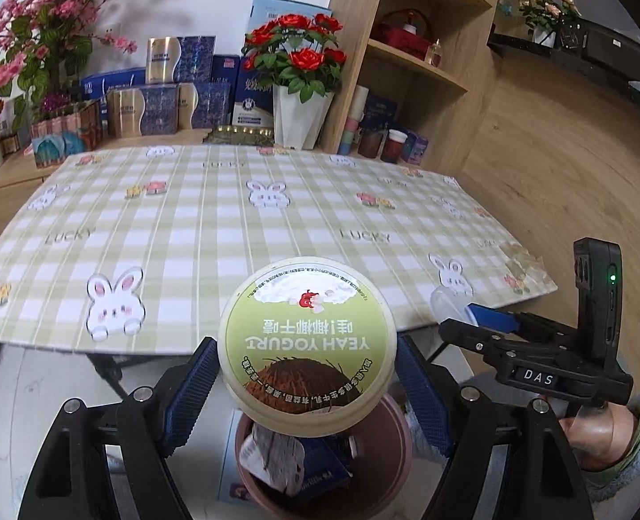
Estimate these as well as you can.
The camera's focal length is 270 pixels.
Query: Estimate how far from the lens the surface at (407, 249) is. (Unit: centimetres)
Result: Approx. 44 centimetres.
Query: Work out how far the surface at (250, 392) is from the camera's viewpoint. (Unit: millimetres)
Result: Approx. 94 millimetres.
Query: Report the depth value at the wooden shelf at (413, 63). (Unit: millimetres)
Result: Approx. 629 millimetres.
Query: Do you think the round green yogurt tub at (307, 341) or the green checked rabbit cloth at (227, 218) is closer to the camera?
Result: The round green yogurt tub.
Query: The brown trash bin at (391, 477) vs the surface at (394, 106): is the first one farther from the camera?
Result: Nope.
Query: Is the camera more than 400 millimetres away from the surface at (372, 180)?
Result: Yep.
